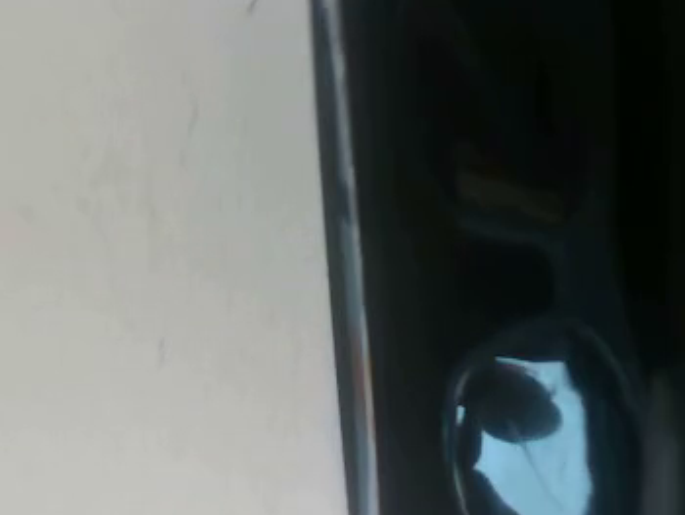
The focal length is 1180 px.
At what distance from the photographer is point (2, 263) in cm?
23.5

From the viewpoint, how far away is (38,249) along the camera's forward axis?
236 mm

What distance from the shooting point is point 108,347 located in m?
0.240

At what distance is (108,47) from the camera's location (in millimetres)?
231

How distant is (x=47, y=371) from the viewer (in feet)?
0.785

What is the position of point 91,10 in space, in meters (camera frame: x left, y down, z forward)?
(0.048, -0.047, 0.230)

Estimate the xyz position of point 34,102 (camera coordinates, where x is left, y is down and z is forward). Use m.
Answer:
(0.059, -0.030, 0.231)

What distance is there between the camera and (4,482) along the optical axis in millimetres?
242

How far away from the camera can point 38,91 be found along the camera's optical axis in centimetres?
23.1

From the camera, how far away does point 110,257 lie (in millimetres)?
237

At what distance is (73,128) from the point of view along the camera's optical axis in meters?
0.233
